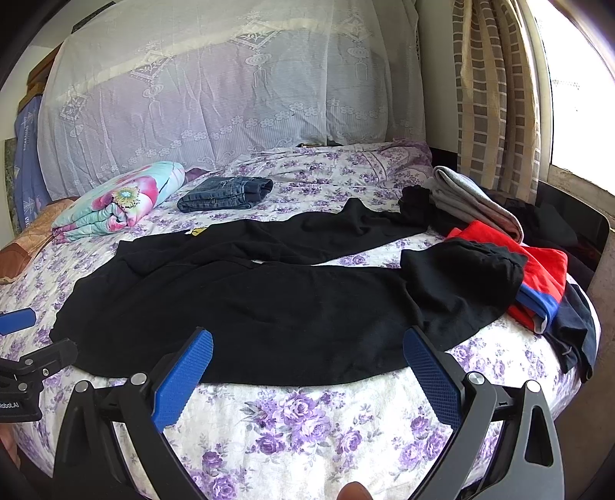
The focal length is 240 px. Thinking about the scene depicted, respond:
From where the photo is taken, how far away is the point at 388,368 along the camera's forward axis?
0.622ft

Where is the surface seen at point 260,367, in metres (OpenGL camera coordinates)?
(-0.044, -0.095, -0.194)

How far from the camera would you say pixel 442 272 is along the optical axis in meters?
0.30

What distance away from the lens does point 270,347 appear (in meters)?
0.21

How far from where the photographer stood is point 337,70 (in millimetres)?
675

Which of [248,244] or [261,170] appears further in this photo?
[261,170]

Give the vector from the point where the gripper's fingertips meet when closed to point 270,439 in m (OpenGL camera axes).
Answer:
(-0.030, -0.096, -0.010)

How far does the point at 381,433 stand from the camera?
14.1 centimetres

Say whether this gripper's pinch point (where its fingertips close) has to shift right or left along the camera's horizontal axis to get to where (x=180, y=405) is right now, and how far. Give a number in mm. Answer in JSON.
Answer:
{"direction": "left", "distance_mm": 51}

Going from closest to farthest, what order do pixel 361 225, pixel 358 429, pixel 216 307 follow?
pixel 358 429 < pixel 216 307 < pixel 361 225

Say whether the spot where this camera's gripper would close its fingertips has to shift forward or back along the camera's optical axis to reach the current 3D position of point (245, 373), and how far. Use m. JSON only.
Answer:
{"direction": "forward", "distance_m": 0.059}

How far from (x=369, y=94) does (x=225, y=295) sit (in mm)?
906

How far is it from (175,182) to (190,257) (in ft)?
1.96

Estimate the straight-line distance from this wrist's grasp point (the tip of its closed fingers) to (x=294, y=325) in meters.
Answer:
0.12

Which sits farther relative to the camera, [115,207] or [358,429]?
[115,207]

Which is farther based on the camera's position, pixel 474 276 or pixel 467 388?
pixel 474 276

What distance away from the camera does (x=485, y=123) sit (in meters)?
0.45

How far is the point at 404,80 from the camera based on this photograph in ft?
2.39

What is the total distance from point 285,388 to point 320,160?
75.6 cm

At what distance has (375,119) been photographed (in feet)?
2.61

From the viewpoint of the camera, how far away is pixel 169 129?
0.72 metres

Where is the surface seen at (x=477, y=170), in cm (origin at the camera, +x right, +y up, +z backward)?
(50.5, 27.3, -53.5)

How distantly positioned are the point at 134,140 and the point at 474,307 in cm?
119.4

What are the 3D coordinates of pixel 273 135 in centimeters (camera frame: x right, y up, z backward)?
(-13.4, 47.2, -78.6)

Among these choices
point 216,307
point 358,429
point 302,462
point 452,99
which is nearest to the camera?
point 302,462

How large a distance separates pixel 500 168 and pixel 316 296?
66.0cm
